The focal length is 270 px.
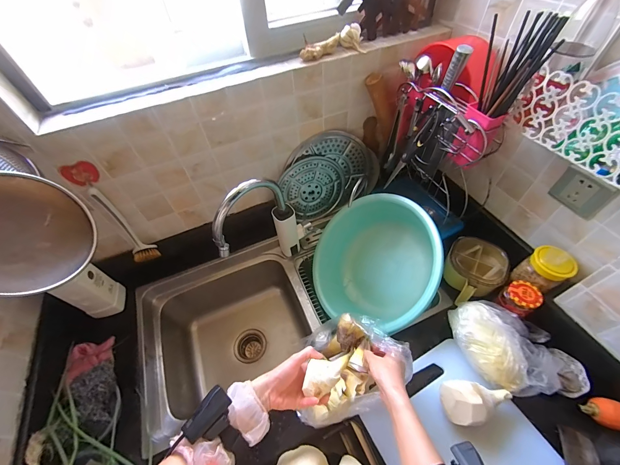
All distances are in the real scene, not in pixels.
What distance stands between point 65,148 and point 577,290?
106.3cm

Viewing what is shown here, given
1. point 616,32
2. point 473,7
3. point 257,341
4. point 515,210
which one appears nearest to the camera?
point 616,32

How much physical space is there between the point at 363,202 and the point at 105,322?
0.869 metres

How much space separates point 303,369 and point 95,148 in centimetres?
59.2

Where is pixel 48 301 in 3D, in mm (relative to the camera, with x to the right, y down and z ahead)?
(-681, 178, 705)

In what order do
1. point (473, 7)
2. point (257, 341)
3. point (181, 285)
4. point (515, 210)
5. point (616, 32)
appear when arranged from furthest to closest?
1. point (257, 341)
2. point (181, 285)
3. point (515, 210)
4. point (473, 7)
5. point (616, 32)

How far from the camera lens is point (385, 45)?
654 millimetres

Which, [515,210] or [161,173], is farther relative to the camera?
[515,210]

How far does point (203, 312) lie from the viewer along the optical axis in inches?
39.41

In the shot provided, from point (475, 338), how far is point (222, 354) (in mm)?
750

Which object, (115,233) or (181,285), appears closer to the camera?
(115,233)

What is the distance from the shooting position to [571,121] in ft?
1.464

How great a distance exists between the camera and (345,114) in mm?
734

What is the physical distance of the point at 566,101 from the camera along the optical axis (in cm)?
44.0

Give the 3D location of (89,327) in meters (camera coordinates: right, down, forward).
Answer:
(-0.642, 0.276, 0.791)

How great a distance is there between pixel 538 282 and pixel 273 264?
799 mm

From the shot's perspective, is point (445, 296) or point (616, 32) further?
point (445, 296)

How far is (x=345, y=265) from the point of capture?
0.869m

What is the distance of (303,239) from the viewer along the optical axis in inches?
35.44

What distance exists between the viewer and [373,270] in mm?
844

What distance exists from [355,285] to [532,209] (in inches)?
19.48

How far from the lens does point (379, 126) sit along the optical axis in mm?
805

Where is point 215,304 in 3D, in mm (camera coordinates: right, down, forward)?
(-358, 272, 1026)
